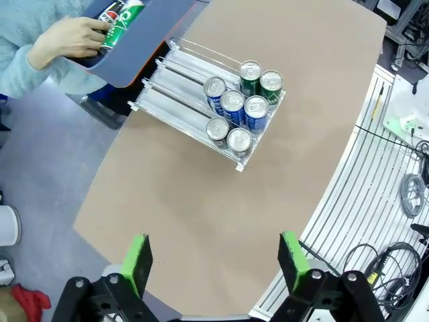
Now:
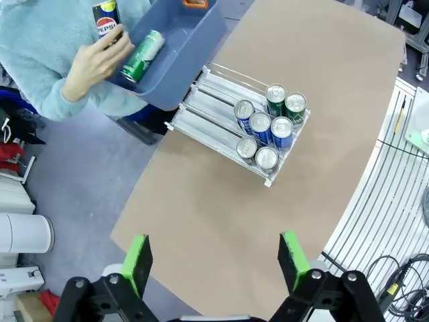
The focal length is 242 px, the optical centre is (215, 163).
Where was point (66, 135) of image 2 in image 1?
[31, 121]
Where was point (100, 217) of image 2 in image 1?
[65, 205]
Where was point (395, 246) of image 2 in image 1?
[372, 234]
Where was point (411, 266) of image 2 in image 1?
[389, 255]
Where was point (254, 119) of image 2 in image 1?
[226, 97]
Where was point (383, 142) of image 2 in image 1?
[360, 128]
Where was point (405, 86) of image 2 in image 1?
[384, 73]
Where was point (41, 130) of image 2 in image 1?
[6, 116]
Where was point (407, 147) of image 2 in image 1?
[385, 134]
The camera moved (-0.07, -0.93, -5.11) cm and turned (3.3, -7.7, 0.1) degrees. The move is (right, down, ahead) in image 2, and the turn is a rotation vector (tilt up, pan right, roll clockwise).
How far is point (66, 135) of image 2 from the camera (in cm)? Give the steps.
Match in image 1: (31, 121)
Lens distortion: too large to triangulate
Estimated depth ≈ 213.9 cm
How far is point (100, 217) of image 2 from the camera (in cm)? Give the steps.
Match in image 1: (65, 205)
Lens distortion: too large to triangulate
Estimated depth ≈ 182.4 cm
